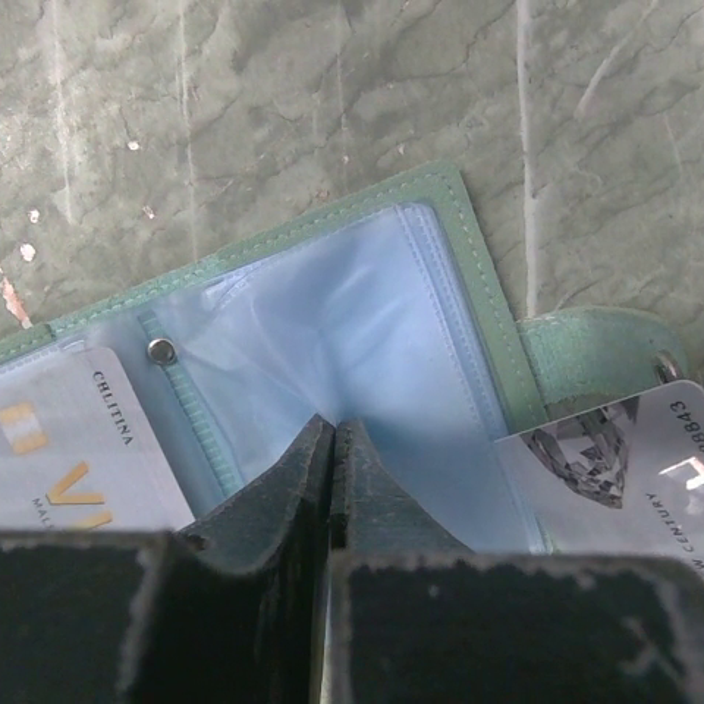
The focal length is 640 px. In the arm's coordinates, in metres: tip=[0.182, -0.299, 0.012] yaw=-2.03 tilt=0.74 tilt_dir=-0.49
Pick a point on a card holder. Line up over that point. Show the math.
Card holder: pixel (330, 324)
Spot straight below the gripper: (338, 422)
Error right in the image ≈ -0.001 m
Error up in the image ≈ 0.025 m
Image right, in the arm's axes = (cos(yaw), sin(yaw)) = (cos(-2.03), sin(-2.03)) = (-0.443, -0.896)
Image up, in the arm's axes = (-sin(yaw), cos(yaw)) = (0.896, -0.443)
Move = error right × image right + error up × image up = -0.001 × (-0.443, -0.896) + 0.025 × (0.896, -0.443) = (0.023, -0.010) m
New position = tip + move = (0.182, -0.299) + (0.023, -0.010) = (0.205, -0.309) m
Distance to move = √(0.023² + (-0.010)²) = 0.025 m
Lined up before moving (within 0.02 m)? 0.025 ≥ 0.02, so no
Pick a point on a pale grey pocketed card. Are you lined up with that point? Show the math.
Pale grey pocketed card: pixel (37, 456)
Spot straight below the gripper: (338, 422)
Error right in the image ≈ -0.075 m
Error up in the image ≈ -0.009 m
Image right, in the arm's axes = (cos(yaw), sin(yaw)) = (cos(-2.03), sin(-2.03)) = (-0.443, -0.896)
Image up, in the arm's axes = (-sin(yaw), cos(yaw)) = (0.896, -0.443)
Move = error right × image right + error up × image up = -0.075 × (-0.443, -0.896) + (-0.009) × (0.896, -0.443) = (0.025, 0.071) m
New position = tip + move = (0.182, -0.299) + (0.025, 0.071) = (0.207, -0.228) m
Distance to move = √(0.025² + 0.071²) = 0.075 m
Lined up (within 0.02 m)? 0.075 ≥ 0.02, so no
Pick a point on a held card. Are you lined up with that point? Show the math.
Held card: pixel (653, 470)
Spot straight below the gripper: (338, 422)
Error right in the image ≈ 0.062 m
Error up in the image ≈ 0.001 m
Image right, in the arm's axes = (cos(yaw), sin(yaw)) = (cos(-2.03), sin(-2.03)) = (-0.443, -0.896)
Image up, in the arm's axes = (-sin(yaw), cos(yaw)) = (0.896, -0.443)
Move = error right × image right + error up × image up = 0.062 × (-0.443, -0.896) + 0.001 × (0.896, -0.443) = (-0.027, -0.056) m
New position = tip + move = (0.182, -0.299) + (-0.027, -0.056) = (0.155, -0.355) m
Distance to move = √((-0.027)² + (-0.056)²) = 0.062 m
Lined up (within 0.02 m)? 0.062 ≥ 0.02, so no
